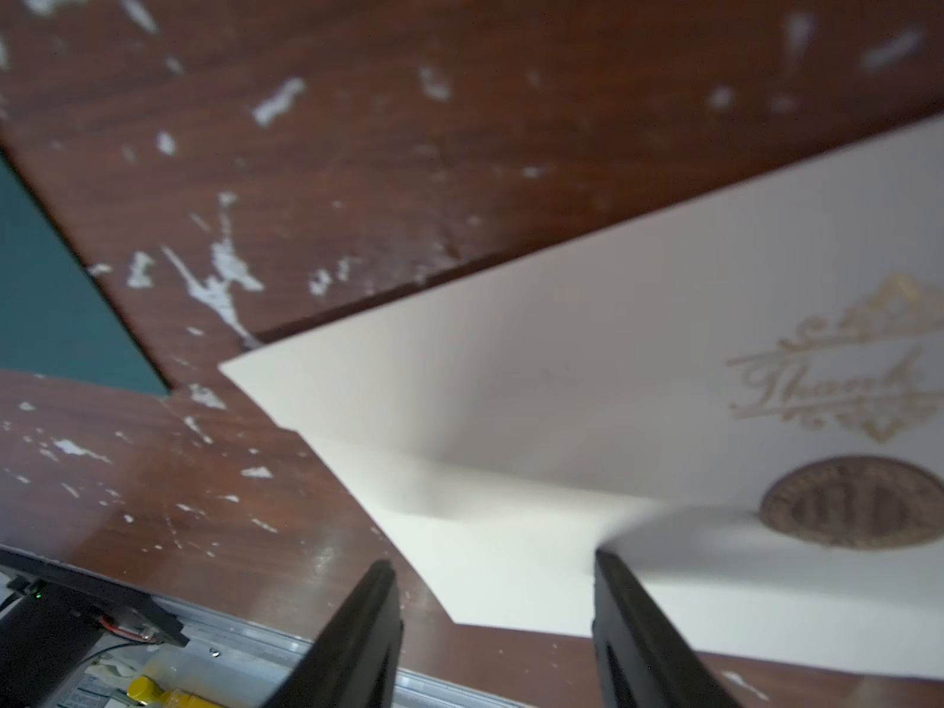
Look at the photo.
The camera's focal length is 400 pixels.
* **gripper move to the round seal at (858, 501) (L/R, U/D, F/B) (cm; positive means right and down and forward):** [6.7, -3.5, -1.1]
